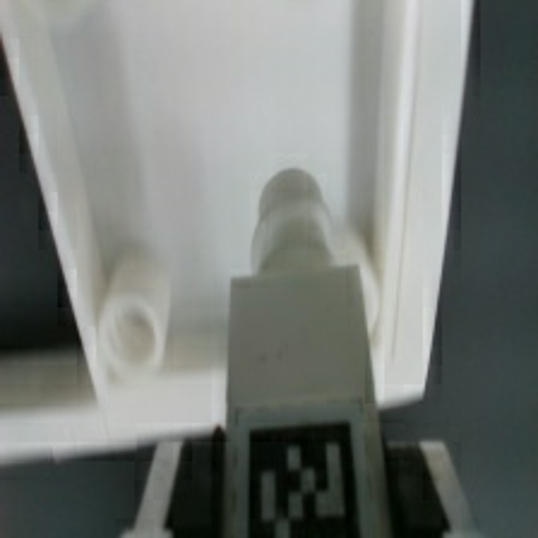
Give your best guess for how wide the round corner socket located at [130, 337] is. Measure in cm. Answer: 3
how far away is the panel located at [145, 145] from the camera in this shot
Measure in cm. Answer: 19
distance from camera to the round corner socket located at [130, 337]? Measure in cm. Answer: 21
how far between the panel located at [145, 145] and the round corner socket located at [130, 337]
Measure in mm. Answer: 60
